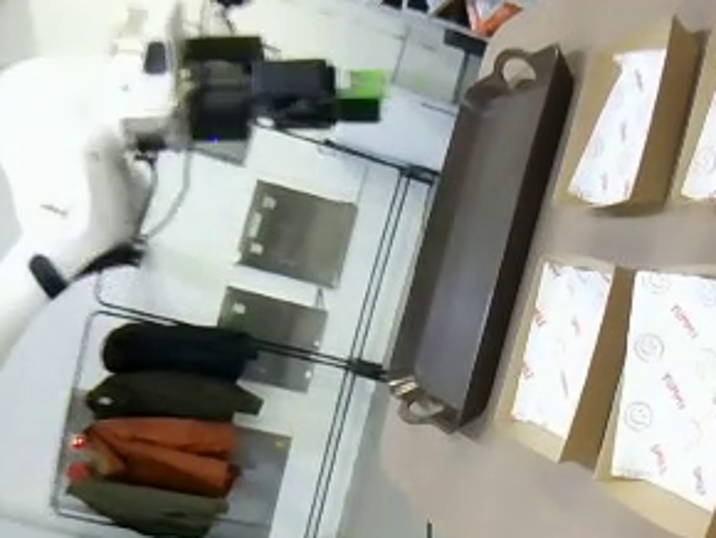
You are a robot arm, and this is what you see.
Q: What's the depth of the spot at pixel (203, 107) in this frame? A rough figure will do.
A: About 729 millimetres.
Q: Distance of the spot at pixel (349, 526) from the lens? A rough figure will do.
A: About 4218 millimetres.
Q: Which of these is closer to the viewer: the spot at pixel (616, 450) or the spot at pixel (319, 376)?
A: The spot at pixel (616, 450).
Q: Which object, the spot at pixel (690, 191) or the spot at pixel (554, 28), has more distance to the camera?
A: The spot at pixel (554, 28).
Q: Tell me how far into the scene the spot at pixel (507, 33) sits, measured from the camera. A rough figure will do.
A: About 1082 millimetres.
